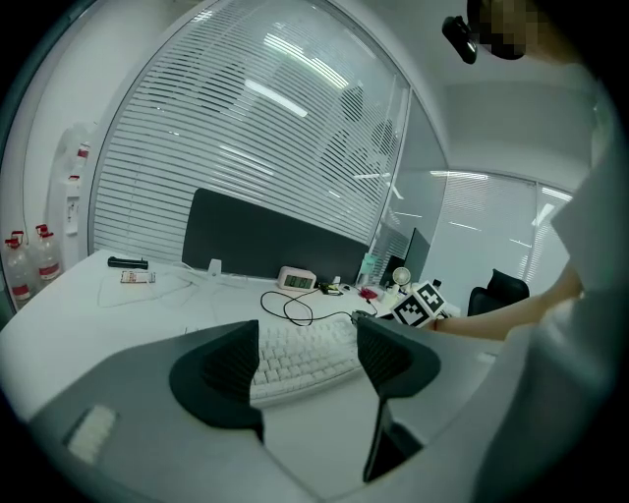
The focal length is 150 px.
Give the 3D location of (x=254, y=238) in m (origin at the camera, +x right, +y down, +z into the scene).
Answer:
(-0.187, -0.038, 0.459)

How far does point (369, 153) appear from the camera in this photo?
0.692 meters

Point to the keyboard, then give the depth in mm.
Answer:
[294, 355], 231 mm

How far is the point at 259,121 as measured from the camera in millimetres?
399

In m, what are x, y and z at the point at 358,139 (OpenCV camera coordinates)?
(0.233, -0.563, 0.629)

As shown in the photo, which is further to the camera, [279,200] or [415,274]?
[415,274]

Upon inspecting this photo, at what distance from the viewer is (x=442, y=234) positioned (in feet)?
4.886

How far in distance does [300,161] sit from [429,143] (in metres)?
1.465

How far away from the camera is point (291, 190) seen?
53.8 centimetres

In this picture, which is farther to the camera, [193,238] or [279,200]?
[279,200]

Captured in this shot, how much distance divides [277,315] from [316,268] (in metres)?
0.309

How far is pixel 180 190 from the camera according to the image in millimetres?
344

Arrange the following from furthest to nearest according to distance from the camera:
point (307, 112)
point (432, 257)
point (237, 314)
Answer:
point (432, 257) > point (307, 112) > point (237, 314)

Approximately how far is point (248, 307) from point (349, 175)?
2.259 ft

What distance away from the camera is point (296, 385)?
177 millimetres

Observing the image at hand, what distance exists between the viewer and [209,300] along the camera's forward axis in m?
0.315

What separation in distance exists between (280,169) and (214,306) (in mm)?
481

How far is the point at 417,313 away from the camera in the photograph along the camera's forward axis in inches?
8.92
